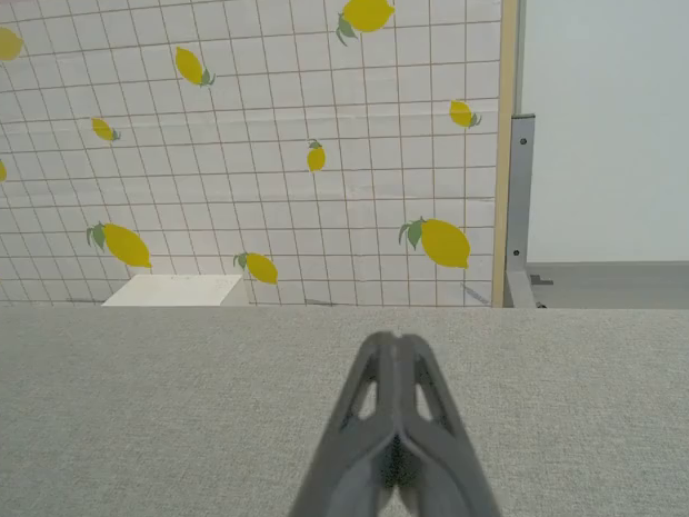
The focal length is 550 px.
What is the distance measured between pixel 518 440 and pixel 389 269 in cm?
69.0

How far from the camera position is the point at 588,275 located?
1078mm

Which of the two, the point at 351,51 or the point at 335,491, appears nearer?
the point at 335,491

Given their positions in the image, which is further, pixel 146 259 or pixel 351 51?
pixel 146 259

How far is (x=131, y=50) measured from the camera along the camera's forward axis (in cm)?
89.1

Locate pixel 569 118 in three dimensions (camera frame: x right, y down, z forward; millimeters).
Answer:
(398, -246, 960)

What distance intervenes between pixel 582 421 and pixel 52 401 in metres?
0.32

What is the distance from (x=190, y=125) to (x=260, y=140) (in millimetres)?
119

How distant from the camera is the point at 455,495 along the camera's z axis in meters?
0.07

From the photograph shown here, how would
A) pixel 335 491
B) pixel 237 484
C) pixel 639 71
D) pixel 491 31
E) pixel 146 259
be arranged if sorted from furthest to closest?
pixel 146 259
pixel 639 71
pixel 491 31
pixel 237 484
pixel 335 491

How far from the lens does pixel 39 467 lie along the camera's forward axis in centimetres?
29.6

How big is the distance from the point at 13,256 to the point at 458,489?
1.26 m

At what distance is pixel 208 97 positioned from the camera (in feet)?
2.95

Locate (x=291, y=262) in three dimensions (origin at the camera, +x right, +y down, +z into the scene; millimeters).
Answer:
(-93, 10, 1000)

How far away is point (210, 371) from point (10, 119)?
33.56 inches

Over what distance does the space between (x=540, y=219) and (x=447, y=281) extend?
9.94 inches

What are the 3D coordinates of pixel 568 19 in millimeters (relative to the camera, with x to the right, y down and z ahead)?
(368, -391, 899)

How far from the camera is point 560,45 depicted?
0.92m

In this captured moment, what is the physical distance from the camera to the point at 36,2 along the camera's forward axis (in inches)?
34.94

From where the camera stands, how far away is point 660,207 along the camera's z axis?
99.2 cm

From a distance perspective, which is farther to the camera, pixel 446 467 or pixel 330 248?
pixel 330 248

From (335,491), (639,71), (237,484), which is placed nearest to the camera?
(335,491)

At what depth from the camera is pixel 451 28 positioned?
30.84 inches
